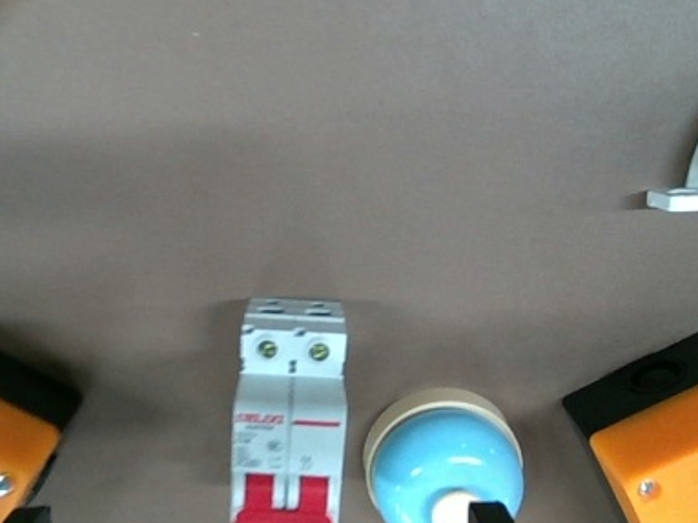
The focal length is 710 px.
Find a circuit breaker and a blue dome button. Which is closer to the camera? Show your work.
Circuit breaker: pixel (288, 414), depth ≈ 22.2 cm
Blue dome button: pixel (443, 472), depth ≈ 25.7 cm
Compare the depths: 22.2 < 25.7
Closer: circuit breaker
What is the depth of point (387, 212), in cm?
27.1
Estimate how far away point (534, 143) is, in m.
0.264
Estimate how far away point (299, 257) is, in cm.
27.6
